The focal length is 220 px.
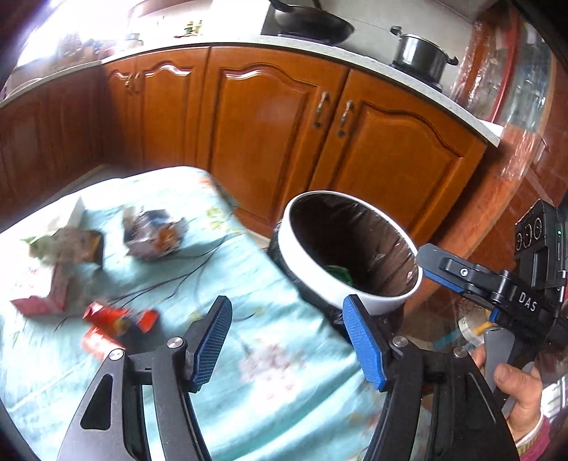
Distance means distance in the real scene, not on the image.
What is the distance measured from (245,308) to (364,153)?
48.6 cm

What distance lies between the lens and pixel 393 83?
0.377 metres

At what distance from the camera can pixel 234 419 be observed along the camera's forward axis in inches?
4.75

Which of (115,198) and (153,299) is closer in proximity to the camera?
(153,299)

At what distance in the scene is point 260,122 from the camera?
599 mm

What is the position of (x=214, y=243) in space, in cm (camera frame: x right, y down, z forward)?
(-8.2, 0.5, 23.8)

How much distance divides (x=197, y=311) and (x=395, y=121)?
1.799 feet

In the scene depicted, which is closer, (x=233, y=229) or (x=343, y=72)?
(x=233, y=229)

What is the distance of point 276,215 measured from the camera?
0.757 metres

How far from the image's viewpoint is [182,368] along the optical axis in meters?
0.061

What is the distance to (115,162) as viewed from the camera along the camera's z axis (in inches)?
39.02

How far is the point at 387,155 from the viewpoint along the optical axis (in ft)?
1.600

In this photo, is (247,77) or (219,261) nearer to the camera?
(219,261)

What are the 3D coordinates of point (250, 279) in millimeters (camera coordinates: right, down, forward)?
(-39, 42, 224)

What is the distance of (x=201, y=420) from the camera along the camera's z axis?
114 mm

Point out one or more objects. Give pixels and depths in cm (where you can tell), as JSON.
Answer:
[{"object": "pale teal flowered cloth", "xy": [227, 355], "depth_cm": 16.2}, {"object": "crumpled silver-blue bag", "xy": [152, 233]}, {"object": "pink carton", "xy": [46, 301]}, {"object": "pot", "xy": [422, 53]}, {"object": "red wrapper", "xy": [113, 326]}, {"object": "pan", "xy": [312, 21]}]

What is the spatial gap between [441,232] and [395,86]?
1.524ft

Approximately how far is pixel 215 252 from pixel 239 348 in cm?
10.7
